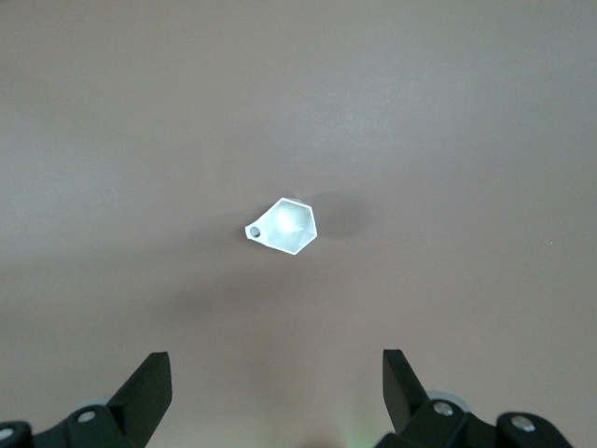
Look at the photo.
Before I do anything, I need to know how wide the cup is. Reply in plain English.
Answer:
Approximately 0.102 m.
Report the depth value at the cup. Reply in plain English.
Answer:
Roughly 0.620 m from the viewpoint.
